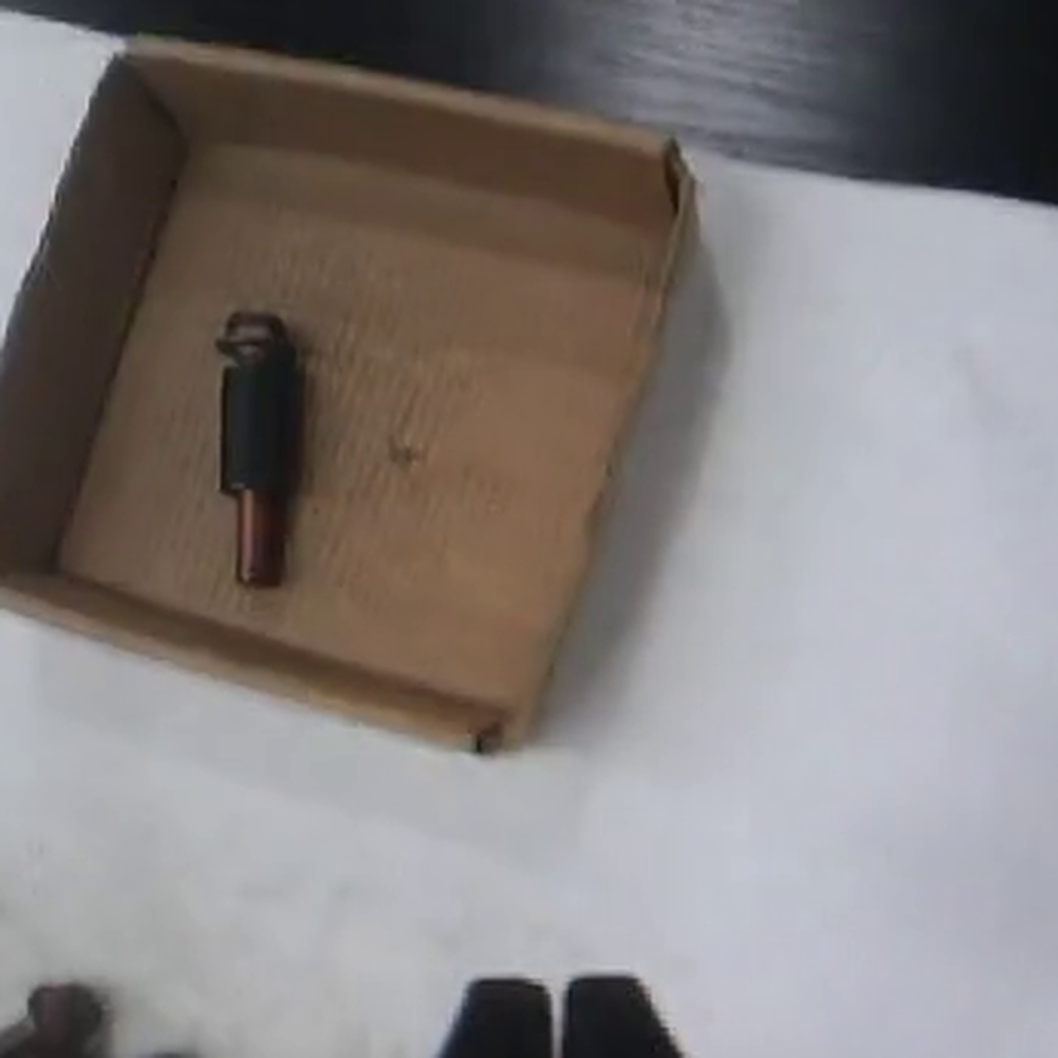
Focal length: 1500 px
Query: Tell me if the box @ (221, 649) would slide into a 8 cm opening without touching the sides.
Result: nope
